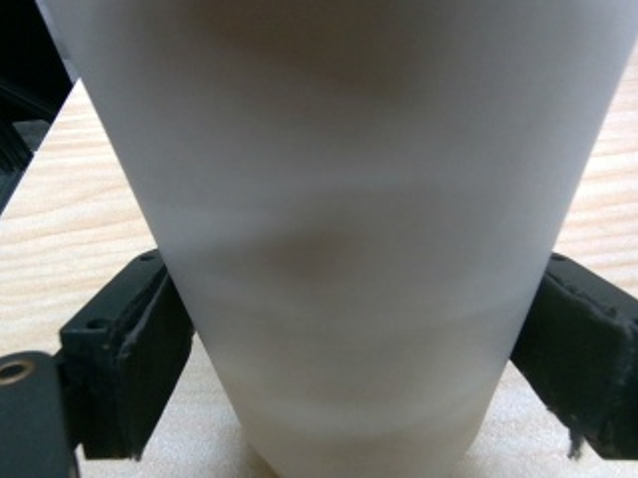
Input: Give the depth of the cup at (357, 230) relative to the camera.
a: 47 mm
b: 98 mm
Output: a
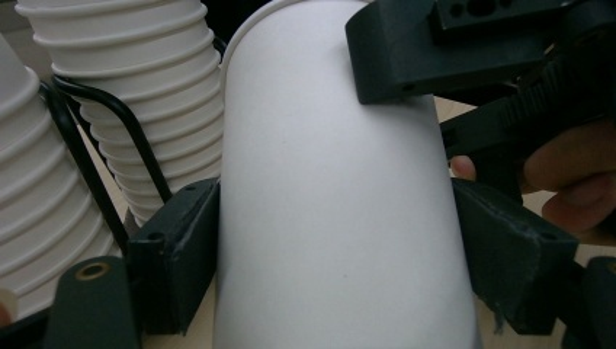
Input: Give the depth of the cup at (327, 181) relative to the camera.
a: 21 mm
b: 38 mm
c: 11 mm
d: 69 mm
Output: d
